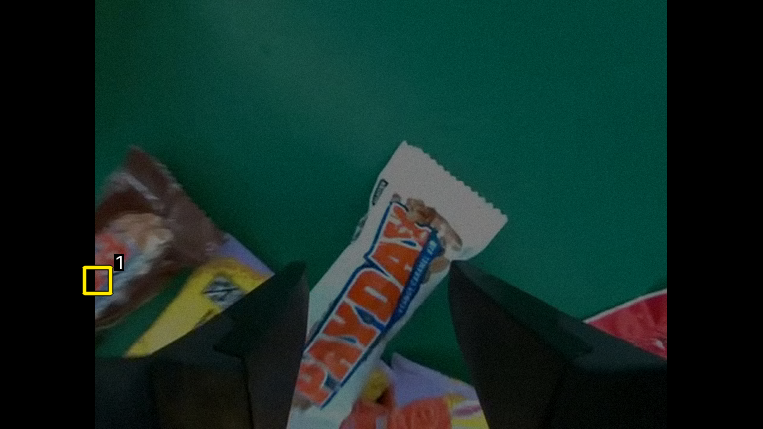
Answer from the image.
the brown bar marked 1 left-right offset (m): left: 0.08
